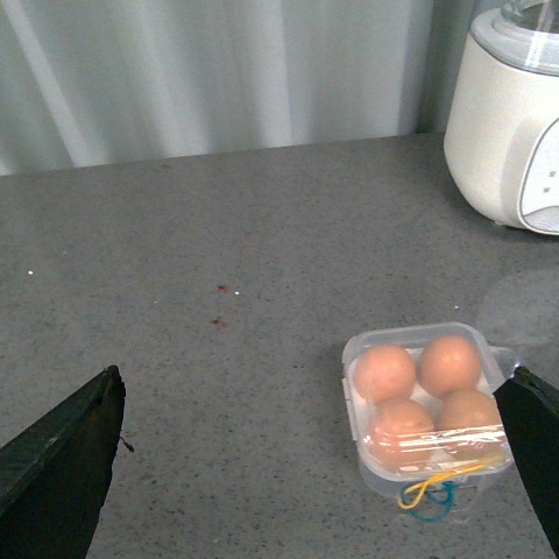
Input: left or right of the jaws: the egg at (x=448, y=361)
Tell me briefly.
Output: My answer: right.
